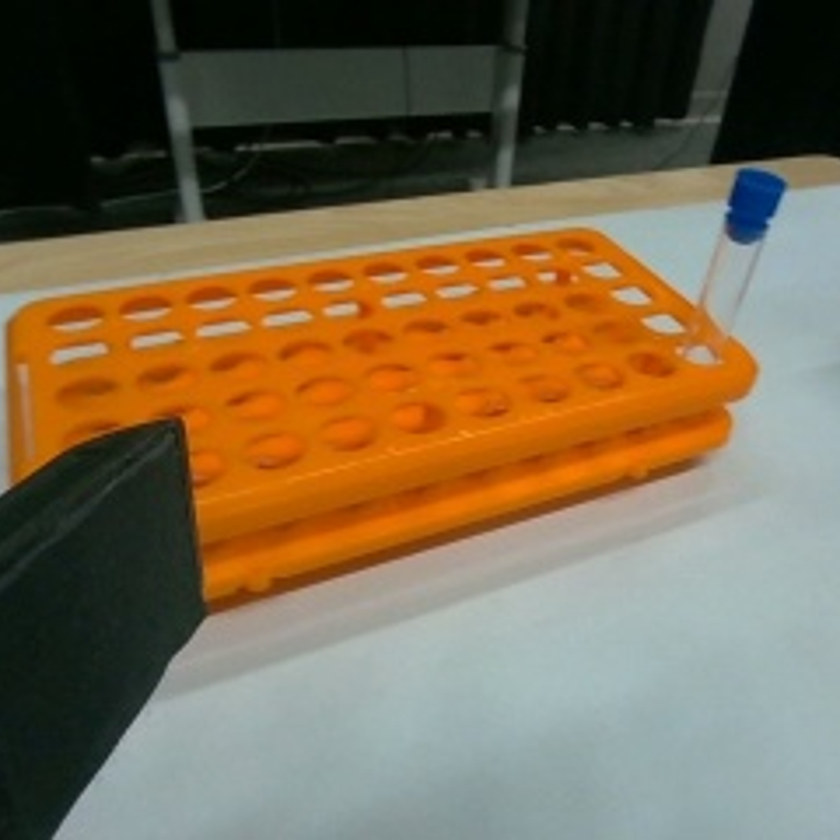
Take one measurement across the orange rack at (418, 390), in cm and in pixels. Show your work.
True size: about 24.3 cm
Opposite edges: (11, 467), (752, 359)
Size in the image = sqrt((752 - 11)^2 + (467 - 359)^2) = 749 px
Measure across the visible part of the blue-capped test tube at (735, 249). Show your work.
True size: about 6.9 cm
Opposite edges: (694, 362), (765, 171)
Size in the image = sqrt((765 - 694)^2 + (362 - 171)^2) = 204 px
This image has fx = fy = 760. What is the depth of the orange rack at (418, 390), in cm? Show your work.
Depth = focal length * true size / size in the image = 760 * 24.3 / 749 = 24.7 cm
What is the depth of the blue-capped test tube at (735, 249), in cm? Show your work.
Depth = focal length * true size / size in the image = 760 * 6.9 / 204 = 25.7 cm
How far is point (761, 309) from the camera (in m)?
0.413
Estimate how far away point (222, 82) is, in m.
1.561
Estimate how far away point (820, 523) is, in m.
0.287
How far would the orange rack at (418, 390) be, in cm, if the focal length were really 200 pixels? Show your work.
Depth = focal length * true size / size in the image = 200 * 24.3 / 749 = 6.5 cm
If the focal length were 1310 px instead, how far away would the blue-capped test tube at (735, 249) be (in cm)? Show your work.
Depth = focal length * true size / size in the image = 1310 * 6.9 / 204 = 44.3 cm
